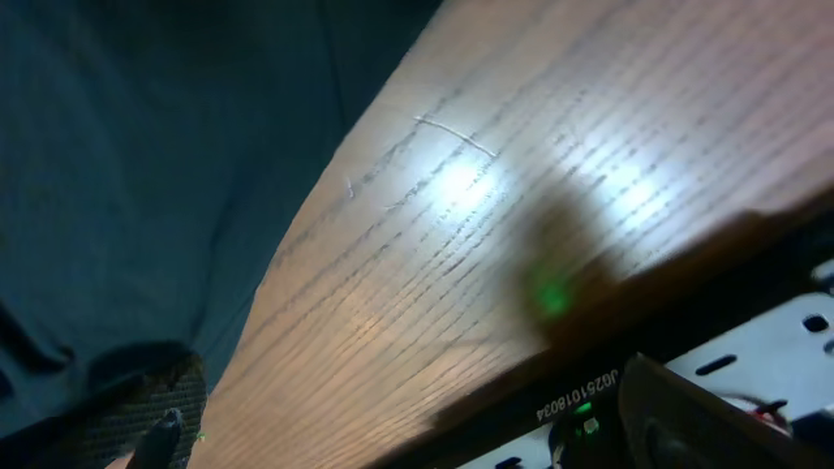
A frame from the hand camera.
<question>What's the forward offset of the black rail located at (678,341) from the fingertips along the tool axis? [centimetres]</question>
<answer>6.4 centimetres.</answer>
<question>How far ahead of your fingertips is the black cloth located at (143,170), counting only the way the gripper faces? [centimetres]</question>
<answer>9.0 centimetres.</answer>
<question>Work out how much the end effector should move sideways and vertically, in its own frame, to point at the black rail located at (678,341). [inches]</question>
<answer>Right by 4.2 inches; down by 1.5 inches.</answer>
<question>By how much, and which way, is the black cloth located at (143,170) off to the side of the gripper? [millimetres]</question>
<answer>Left by 108 millimetres.</answer>
